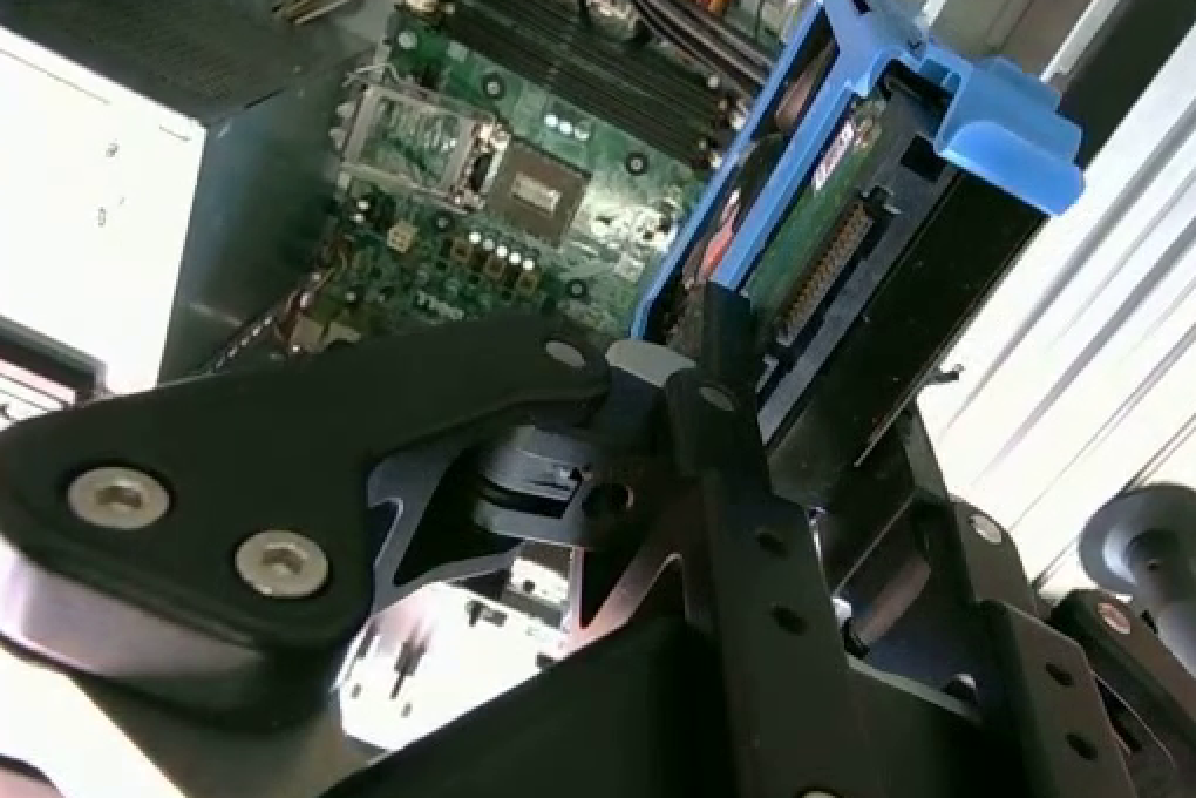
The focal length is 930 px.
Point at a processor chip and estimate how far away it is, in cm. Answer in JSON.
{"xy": [538, 191], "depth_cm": 46.1}
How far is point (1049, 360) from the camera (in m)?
0.51
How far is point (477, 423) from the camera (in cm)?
9.4
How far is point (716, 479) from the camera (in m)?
0.10
